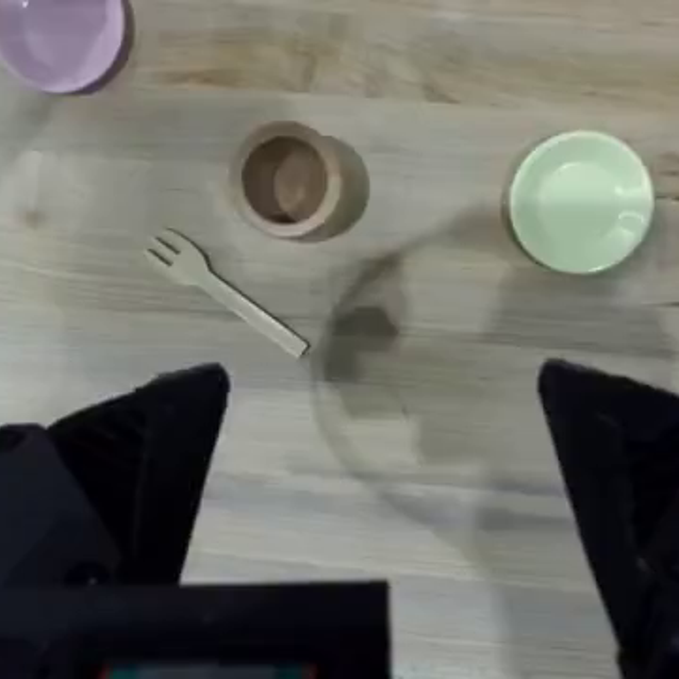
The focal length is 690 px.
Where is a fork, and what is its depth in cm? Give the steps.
Position in the image: (229, 300)
Edges: (149, 238), (311, 346)
Span in pixels = √((311 - 149)² + (346 - 238)²) = 195 px
Physical span ≈ 11.7 cm
Distance = focal length · physical span / span in pixels = 690 · 11.7 / 195 = 41.4 cm
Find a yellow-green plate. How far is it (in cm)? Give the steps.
Position in the image: (579, 198)
Edges: (527, 254), (631, 150)
Span in pixels = √((631 - 527)² + (254 - 150)²) = 147 px
Physical span ≈ 8.1 cm
Distance = focal length · physical span / span in pixels = 690 · 8.1 / 147 = 38.0 cm
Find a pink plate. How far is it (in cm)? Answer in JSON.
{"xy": [59, 38], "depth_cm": 40.0}
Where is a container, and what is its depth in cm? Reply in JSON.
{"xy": [291, 180], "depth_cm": 39.4}
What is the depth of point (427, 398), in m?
0.414
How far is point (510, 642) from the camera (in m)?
0.424
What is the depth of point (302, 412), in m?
0.419
